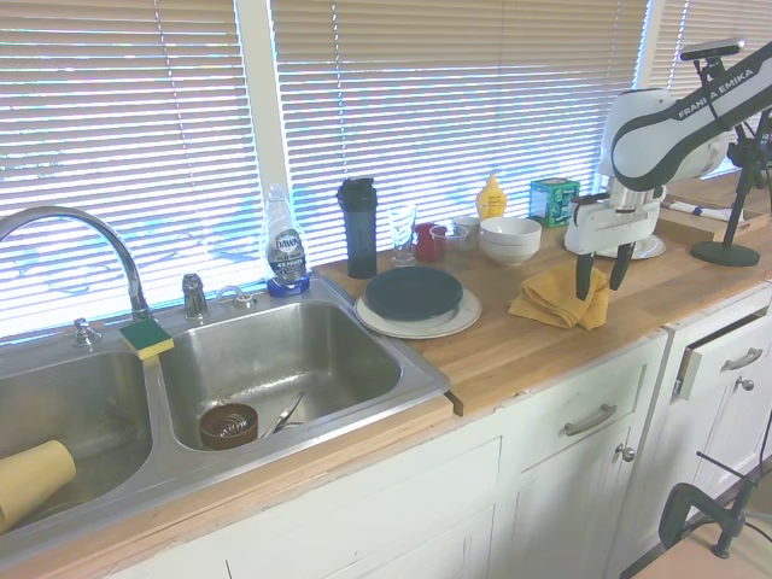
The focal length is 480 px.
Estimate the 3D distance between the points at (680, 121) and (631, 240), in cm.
30.1
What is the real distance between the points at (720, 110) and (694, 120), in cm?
2.8
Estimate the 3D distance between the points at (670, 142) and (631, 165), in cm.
5.2
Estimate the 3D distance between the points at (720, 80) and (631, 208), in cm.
26.1
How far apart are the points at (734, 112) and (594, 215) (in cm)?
24.5
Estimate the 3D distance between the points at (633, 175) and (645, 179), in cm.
1.6
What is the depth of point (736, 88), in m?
0.557
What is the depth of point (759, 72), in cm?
53.9
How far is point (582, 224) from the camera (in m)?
0.782
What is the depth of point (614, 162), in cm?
67.9
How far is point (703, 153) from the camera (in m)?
0.662
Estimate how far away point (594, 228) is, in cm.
79.6
